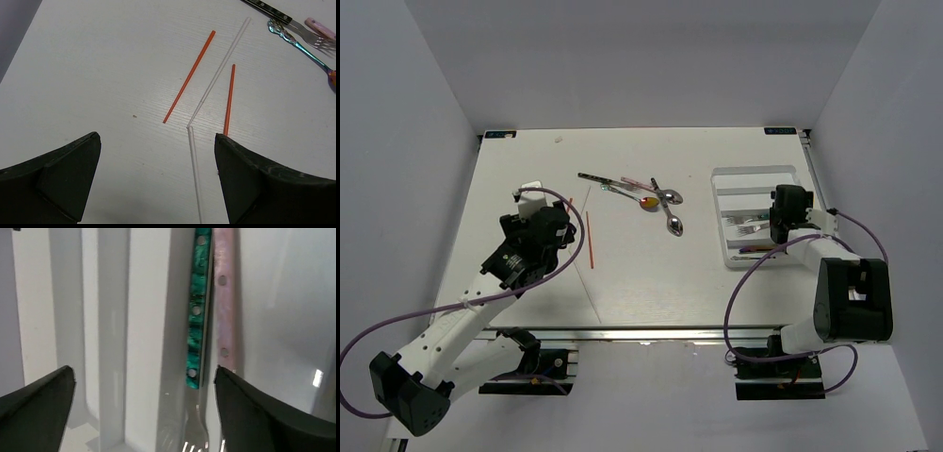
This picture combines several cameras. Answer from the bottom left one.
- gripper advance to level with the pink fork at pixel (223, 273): 64mm.
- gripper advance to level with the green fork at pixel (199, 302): 63mm.
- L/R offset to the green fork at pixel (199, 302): Right: 35mm.
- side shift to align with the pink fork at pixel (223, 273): Right: 47mm.
